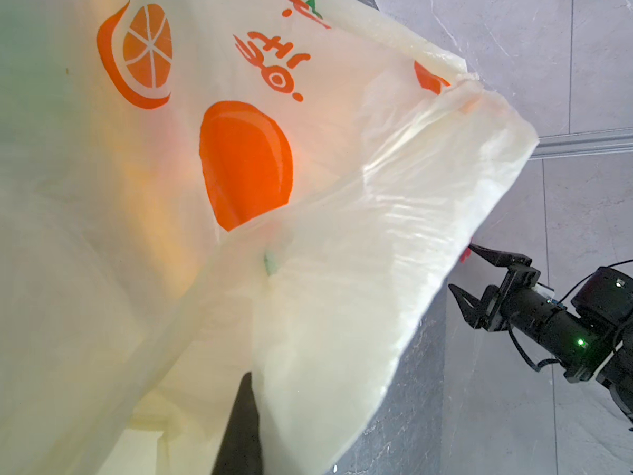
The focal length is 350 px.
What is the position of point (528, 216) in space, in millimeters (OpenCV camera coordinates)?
(462, -51, 866)

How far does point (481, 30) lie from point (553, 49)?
0.123 meters

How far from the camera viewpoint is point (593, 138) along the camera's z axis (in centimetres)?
81.9

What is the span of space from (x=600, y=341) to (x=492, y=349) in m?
0.344

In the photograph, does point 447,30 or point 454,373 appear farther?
point 454,373

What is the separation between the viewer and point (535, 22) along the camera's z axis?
554 mm

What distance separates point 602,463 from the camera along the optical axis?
0.737 m

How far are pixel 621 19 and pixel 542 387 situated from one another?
608 millimetres

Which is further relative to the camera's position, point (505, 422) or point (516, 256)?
point (505, 422)

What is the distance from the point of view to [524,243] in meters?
0.861

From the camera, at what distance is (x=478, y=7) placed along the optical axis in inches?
20.98

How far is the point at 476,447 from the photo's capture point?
81.3cm

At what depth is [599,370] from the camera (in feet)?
1.648

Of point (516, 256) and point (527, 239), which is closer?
point (516, 256)

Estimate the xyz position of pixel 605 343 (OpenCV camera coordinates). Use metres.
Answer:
(0.345, 0.115, 0.506)

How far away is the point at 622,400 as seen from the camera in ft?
1.583

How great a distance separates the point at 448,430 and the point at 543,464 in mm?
156

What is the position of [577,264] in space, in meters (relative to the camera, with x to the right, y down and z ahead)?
(0.517, 0.042, 0.812)

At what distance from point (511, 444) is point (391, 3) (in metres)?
0.789

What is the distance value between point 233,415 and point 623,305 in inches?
22.78

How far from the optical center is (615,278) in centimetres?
52.1
